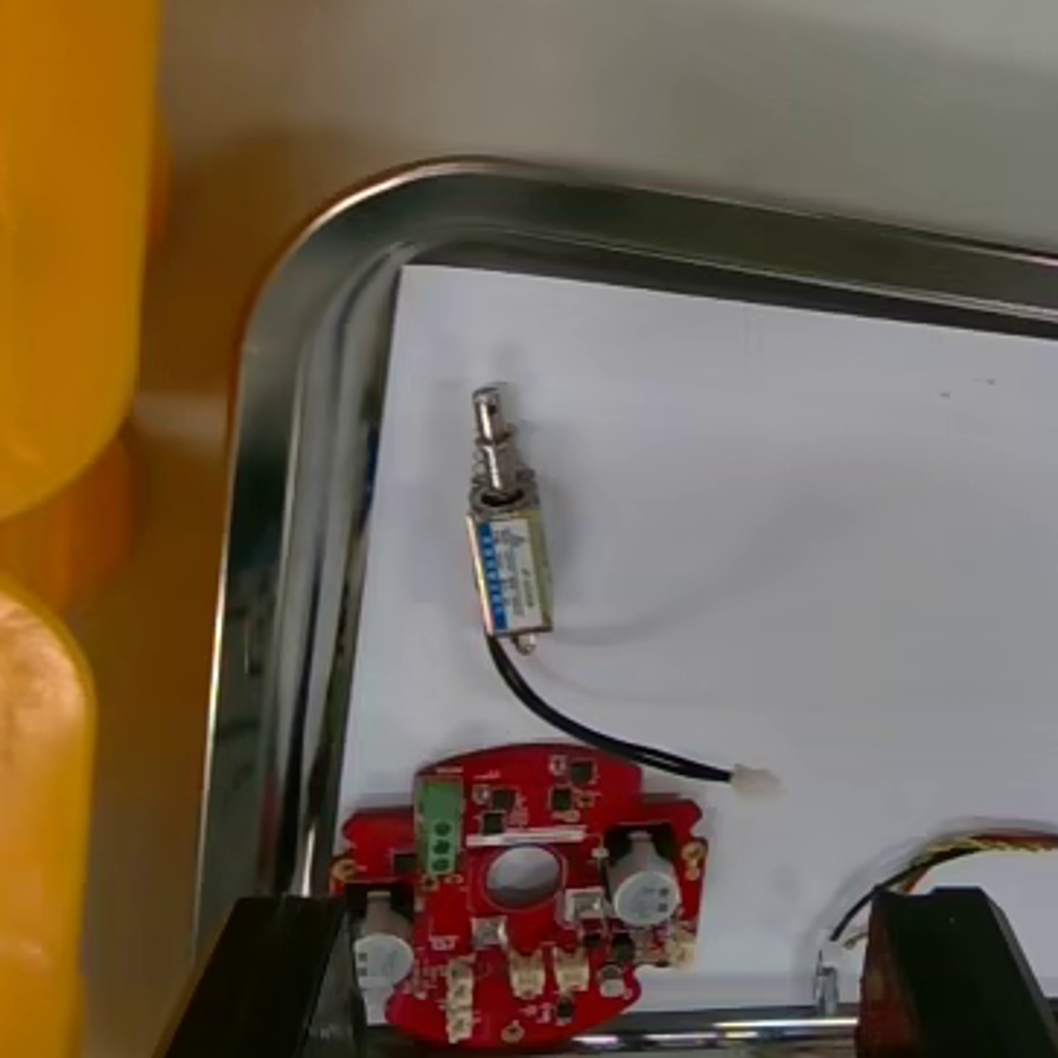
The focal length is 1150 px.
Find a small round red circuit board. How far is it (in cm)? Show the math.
Location: (523, 899)
Opposite edges: (382, 945), (699, 827)
Size in pixels = sqrt((699 - 382)^2 + (945 - 827)^2) = 338 px
Actual size ≈ 7.9 cm
Distance = focal length * actual size / size in pixels = 1150 * 7.9 / 338 = 26.9 cm
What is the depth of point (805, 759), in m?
0.28
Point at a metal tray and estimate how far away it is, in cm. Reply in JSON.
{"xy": [310, 400], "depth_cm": 19.3}
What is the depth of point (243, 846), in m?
0.23
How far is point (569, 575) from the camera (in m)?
0.25
